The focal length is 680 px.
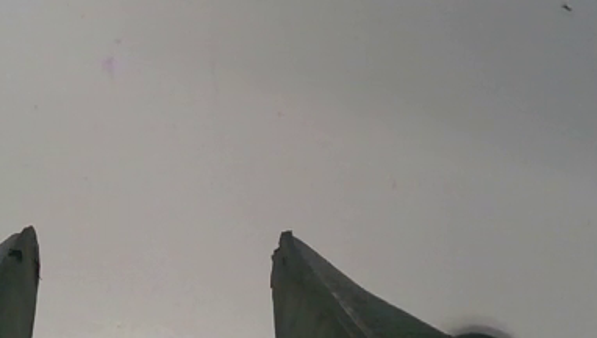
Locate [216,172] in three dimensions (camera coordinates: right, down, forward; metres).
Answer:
(-0.036, 0.002, 0.289)

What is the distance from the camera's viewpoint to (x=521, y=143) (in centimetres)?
26.3

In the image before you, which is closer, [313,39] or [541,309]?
[541,309]

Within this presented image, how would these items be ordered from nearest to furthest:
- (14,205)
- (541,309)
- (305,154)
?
(541,309) → (305,154) → (14,205)

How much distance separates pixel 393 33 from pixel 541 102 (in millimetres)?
58

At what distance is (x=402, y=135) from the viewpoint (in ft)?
0.894

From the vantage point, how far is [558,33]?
0.262 metres

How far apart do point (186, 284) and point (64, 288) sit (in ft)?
0.206

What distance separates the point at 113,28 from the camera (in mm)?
303

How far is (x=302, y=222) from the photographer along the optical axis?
0.918ft

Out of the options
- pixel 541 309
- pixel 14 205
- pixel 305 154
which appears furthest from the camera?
pixel 14 205

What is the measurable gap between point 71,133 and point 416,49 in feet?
0.515

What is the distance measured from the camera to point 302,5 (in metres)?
0.283

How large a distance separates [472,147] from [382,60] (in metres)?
0.047

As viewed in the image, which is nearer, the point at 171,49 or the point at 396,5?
the point at 396,5

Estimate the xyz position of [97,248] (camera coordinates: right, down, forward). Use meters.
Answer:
(-0.093, 0.037, 0.301)

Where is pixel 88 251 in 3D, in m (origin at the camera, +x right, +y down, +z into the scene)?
(-0.097, 0.038, 0.302)

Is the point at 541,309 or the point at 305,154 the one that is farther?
the point at 305,154

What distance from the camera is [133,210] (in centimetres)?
29.7

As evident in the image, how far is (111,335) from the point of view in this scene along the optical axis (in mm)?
298

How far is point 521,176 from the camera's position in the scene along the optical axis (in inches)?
10.35

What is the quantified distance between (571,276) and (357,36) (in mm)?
116

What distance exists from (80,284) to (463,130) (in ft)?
0.584
